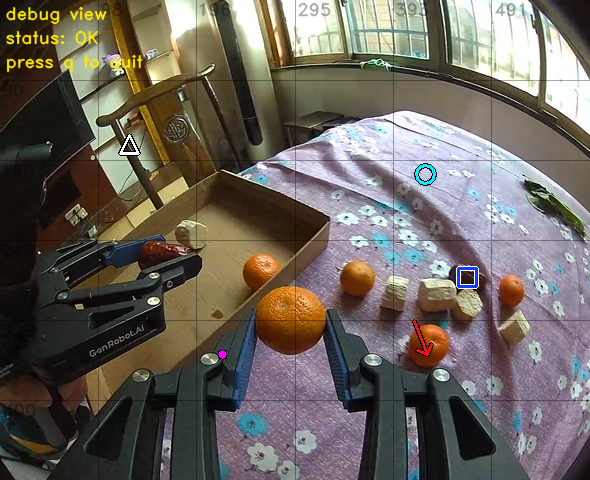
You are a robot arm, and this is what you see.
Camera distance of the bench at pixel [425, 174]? Somewhere near 339 mm.
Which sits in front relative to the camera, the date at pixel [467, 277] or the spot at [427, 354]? The spot at [427, 354] is closer.
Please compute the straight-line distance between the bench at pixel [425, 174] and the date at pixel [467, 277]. I'd say 224 mm.
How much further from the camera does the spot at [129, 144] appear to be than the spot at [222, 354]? Something like 479 mm.
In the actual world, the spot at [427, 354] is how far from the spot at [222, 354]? Around 149 mm.
